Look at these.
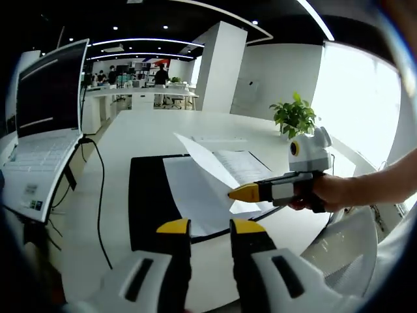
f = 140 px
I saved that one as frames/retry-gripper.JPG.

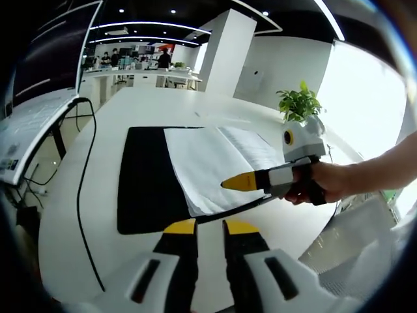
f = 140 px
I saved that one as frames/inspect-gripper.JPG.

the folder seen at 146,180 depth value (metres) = 0.234
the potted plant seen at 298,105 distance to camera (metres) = 0.753
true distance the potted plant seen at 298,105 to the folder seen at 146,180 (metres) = 0.971
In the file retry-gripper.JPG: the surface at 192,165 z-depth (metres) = 0.441
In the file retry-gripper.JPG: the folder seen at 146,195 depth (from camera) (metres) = 0.301
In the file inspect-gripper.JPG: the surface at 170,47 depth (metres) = 4.995
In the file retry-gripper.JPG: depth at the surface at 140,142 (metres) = 0.511
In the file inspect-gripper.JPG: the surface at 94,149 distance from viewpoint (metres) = 0.249
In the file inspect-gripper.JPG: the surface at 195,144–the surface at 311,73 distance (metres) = 2.913
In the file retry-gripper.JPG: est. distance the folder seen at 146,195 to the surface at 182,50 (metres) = 7.473
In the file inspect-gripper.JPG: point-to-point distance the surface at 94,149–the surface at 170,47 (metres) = 7.348
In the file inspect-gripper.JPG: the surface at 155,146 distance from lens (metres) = 0.321
